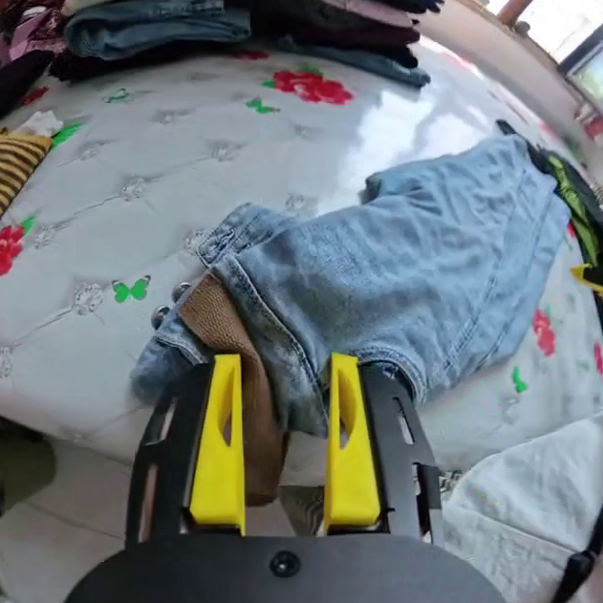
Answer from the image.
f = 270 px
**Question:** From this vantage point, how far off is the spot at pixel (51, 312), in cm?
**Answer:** Looks like 21.7 cm.

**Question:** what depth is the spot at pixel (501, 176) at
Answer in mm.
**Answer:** Roughly 542 mm from the viewpoint.

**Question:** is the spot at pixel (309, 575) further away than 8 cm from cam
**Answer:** No

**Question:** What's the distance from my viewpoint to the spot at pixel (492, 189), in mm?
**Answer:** 485 mm.

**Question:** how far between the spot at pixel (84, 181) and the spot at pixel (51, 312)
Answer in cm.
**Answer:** roughly 20.2 cm

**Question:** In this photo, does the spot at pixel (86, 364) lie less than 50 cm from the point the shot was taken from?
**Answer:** Yes

